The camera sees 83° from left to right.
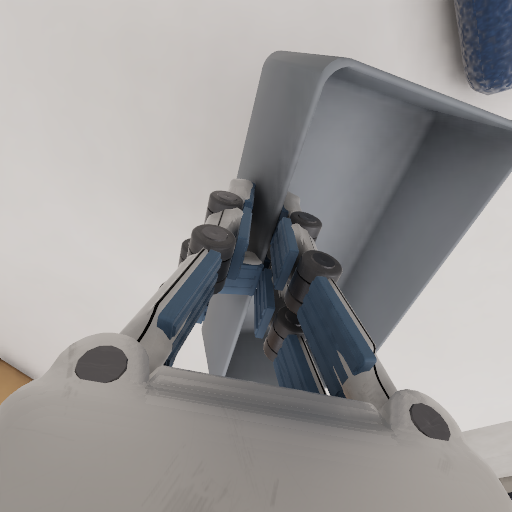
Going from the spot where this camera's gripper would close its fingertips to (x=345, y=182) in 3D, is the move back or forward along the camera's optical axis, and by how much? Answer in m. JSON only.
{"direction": "forward", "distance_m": 0.062}

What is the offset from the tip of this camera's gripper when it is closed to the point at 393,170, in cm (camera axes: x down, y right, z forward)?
(-5.6, 10.4, 6.8)

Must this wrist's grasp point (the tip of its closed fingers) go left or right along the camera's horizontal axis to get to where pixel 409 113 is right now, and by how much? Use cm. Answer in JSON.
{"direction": "right", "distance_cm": 10.4}

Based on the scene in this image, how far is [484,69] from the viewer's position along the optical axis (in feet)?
0.780

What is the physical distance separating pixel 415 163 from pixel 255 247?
145 millimetres

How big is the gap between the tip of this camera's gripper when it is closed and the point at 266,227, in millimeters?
15

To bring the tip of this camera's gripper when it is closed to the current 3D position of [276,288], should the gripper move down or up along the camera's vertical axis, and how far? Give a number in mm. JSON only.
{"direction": "down", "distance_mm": 20}

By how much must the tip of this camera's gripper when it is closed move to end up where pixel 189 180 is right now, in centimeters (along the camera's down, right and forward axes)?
(-7.9, -7.5, 18.1)

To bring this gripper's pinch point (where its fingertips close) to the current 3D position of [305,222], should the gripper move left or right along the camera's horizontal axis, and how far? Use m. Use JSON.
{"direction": "right", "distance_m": 0.022}

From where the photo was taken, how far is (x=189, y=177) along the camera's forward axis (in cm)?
32.8

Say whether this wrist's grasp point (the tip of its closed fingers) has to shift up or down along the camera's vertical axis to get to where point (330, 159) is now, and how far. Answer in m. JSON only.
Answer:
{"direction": "up", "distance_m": 0.058}

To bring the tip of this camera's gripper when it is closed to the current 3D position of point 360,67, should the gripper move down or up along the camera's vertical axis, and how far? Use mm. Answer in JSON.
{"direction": "up", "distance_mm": 59}

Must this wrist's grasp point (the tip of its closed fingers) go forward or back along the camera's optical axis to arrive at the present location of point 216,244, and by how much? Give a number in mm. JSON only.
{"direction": "back", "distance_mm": 59}

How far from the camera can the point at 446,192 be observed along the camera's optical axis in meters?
0.186

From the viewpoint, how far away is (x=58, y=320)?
0.452 meters

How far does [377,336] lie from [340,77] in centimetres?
18.7

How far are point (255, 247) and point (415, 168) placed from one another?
0.143 meters

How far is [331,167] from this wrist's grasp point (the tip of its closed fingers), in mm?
91

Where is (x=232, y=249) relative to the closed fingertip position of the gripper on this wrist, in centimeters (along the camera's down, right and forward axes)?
(0.6, -0.6, -5.5)

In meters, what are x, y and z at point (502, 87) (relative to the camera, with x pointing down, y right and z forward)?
(-0.142, 0.207, 0.242)
